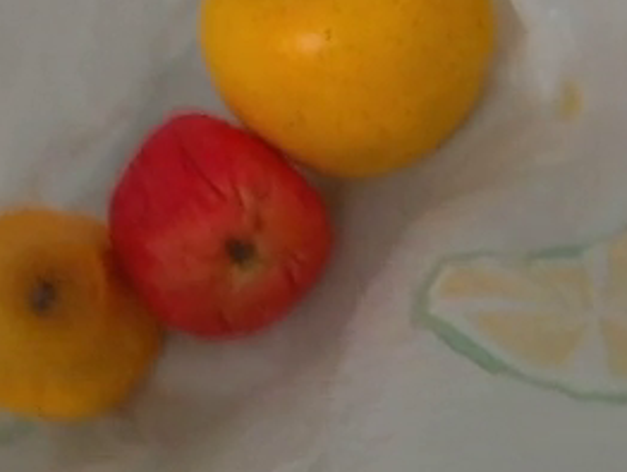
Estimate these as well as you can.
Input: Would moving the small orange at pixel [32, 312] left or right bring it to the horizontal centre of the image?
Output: Right.
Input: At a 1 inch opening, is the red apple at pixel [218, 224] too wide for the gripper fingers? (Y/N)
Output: Y.
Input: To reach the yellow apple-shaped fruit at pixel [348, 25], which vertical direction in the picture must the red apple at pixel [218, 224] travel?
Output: Up.
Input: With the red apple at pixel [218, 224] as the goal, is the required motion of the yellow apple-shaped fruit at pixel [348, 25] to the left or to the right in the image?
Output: Left.
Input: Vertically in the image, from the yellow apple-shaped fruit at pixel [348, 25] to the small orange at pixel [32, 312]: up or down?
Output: Down.
